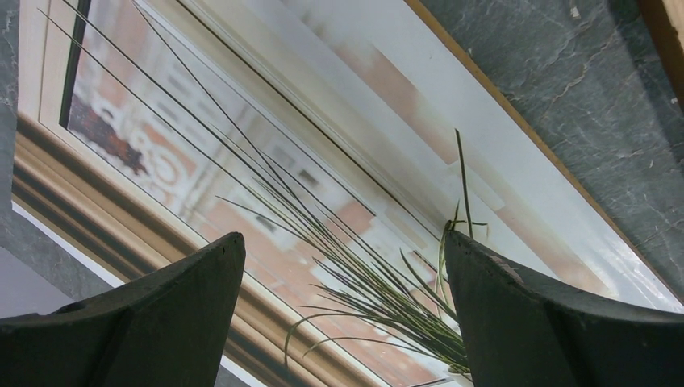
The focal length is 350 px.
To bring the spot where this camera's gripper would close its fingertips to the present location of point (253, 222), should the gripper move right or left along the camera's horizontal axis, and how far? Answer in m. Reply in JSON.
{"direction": "left", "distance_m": 0.048}

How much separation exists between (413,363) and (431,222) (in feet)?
0.367

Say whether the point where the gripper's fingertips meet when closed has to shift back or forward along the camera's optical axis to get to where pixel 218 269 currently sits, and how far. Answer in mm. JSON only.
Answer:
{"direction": "back", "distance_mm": 33}

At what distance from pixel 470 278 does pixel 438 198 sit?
0.038 meters

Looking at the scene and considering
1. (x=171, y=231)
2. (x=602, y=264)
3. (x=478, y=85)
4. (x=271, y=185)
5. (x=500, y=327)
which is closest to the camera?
(x=500, y=327)

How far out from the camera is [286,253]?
193 millimetres

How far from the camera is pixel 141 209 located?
21.3 centimetres

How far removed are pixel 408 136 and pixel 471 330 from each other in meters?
0.072

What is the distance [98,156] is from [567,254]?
0.797 feet

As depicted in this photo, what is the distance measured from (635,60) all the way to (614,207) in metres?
0.052

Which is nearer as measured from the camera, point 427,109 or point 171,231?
point 427,109

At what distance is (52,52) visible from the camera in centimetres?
16.5

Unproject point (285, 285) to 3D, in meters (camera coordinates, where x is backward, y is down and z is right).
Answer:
(-0.210, 0.055, -0.038)

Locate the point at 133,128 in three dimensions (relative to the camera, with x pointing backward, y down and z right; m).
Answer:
(-0.176, -0.034, -0.109)

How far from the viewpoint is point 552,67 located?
0.107 metres

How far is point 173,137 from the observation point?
171 mm

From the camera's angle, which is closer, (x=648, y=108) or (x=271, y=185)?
(x=648, y=108)

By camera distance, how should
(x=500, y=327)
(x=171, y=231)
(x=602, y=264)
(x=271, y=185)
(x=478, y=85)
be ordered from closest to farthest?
(x=500, y=327) < (x=478, y=85) < (x=602, y=264) < (x=271, y=185) < (x=171, y=231)

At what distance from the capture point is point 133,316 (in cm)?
7.1

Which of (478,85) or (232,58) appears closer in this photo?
(478,85)

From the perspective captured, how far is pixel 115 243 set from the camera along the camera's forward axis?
0.247 meters

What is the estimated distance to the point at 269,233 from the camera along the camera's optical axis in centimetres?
18.8

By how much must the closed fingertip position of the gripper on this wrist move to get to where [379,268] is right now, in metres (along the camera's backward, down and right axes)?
(-0.028, 0.019, 0.018)

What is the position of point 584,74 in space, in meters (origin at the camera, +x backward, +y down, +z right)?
(-0.105, -0.037, 0.072)

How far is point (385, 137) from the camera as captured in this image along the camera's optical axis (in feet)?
0.444

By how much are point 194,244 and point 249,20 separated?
5.65 inches

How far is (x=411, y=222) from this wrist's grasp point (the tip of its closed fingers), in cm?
3.1
